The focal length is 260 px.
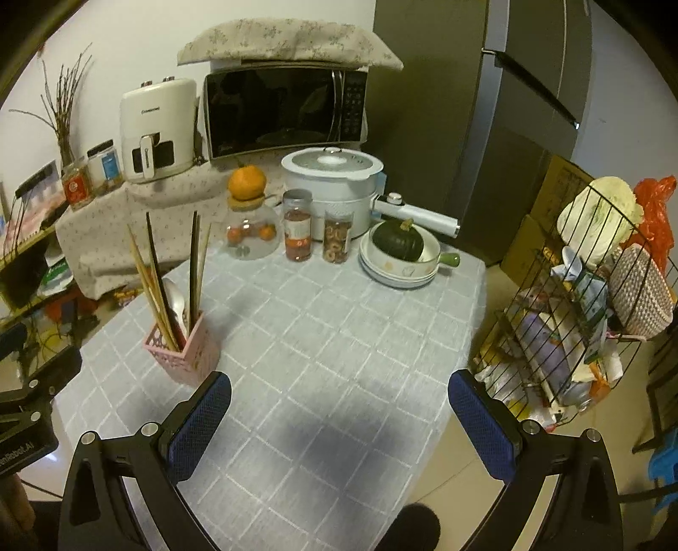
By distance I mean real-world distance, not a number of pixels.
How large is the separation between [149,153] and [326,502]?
784 millimetres

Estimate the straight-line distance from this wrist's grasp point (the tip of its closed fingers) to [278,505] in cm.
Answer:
25.5

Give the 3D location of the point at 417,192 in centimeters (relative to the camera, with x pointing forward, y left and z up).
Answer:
(81.0, -25.9, 35.8)

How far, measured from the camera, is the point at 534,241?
84.0 cm

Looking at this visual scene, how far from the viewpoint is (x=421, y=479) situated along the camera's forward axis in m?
0.469

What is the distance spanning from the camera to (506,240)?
0.918 m

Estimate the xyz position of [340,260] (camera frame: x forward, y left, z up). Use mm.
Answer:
(558, 0, 80)

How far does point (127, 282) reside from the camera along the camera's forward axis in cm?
62.4

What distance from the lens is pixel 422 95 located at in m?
0.609

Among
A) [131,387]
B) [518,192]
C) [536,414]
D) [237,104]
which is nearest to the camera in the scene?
[131,387]

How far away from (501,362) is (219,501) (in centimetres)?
64.7

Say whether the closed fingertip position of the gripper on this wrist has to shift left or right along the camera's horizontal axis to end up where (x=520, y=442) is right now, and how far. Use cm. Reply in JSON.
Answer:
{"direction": "right", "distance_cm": 5.4}

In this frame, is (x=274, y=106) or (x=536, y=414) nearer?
(x=536, y=414)

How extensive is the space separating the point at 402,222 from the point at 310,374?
0.325 meters

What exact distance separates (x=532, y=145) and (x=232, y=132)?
91.5 centimetres

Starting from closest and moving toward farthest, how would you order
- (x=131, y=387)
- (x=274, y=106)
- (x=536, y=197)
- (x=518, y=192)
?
(x=131, y=387)
(x=274, y=106)
(x=518, y=192)
(x=536, y=197)

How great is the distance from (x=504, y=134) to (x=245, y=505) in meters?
0.945

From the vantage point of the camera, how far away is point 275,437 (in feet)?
0.996

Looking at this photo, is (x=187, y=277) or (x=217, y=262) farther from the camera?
(x=217, y=262)

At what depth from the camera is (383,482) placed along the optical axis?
0.270 meters

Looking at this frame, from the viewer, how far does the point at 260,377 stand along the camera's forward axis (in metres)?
0.363

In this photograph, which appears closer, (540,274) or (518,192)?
(540,274)

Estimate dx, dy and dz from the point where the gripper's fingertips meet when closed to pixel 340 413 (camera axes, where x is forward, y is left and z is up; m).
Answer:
(0.208, 0.002, -0.123)

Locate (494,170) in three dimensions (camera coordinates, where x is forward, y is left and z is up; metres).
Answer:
(0.590, -0.443, 0.368)

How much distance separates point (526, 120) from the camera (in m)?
0.490

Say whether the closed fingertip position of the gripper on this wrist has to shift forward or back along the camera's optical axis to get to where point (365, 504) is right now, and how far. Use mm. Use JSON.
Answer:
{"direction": "forward", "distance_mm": 119}

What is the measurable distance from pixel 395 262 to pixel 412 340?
14.3cm
